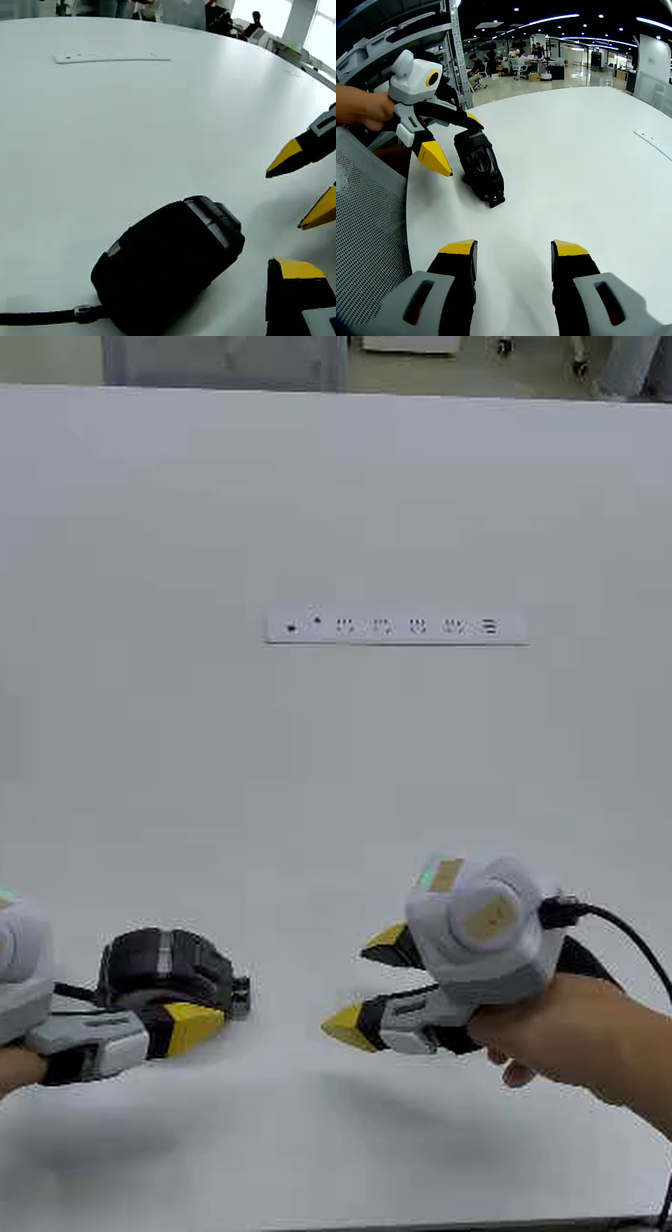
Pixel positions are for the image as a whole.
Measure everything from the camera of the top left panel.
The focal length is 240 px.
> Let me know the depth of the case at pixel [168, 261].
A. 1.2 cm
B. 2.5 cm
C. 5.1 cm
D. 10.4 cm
D
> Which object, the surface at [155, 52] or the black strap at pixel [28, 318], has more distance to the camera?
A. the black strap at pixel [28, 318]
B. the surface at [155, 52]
B
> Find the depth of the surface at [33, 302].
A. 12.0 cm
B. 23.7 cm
A
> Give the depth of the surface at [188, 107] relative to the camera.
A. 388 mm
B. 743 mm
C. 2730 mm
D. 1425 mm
A
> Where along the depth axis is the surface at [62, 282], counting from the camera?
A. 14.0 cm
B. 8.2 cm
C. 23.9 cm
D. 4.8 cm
A
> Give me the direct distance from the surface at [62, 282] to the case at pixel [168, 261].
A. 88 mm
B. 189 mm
A
